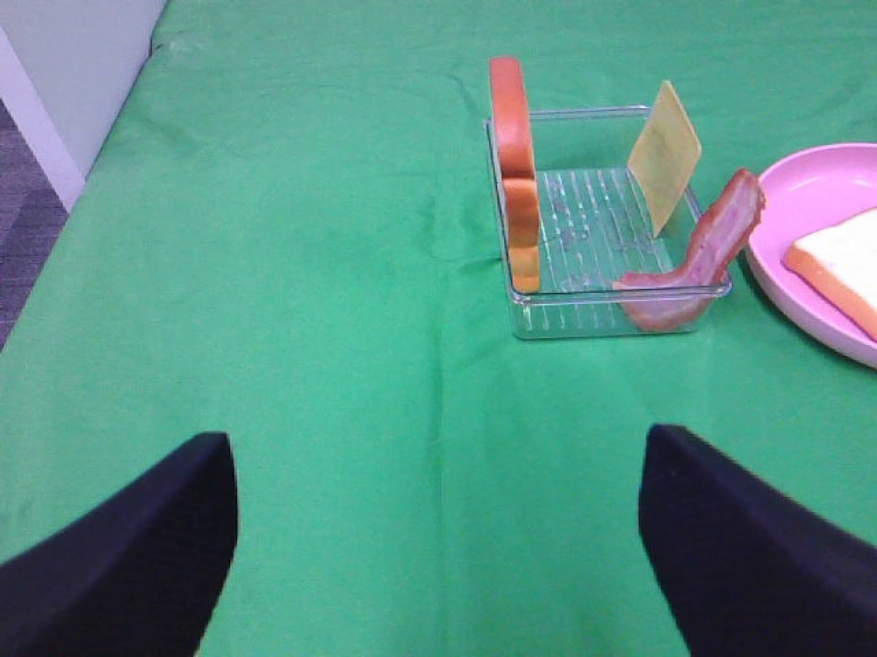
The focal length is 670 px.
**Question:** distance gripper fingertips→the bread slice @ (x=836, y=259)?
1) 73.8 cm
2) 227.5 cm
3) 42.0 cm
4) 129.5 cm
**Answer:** 3

